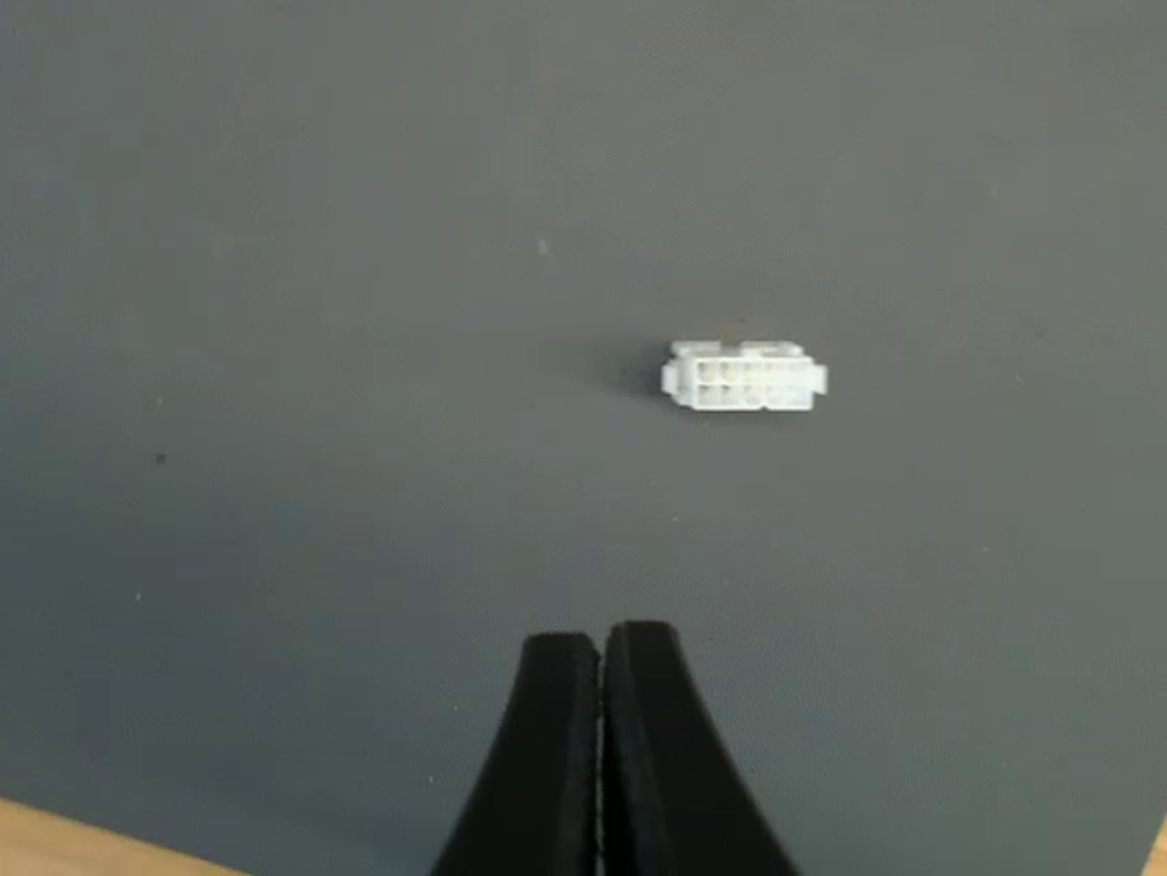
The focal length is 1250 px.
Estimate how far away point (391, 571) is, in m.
0.263
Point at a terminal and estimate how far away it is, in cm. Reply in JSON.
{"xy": [744, 381], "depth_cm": 23.7}
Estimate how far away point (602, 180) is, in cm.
25.3
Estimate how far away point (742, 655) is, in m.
0.267
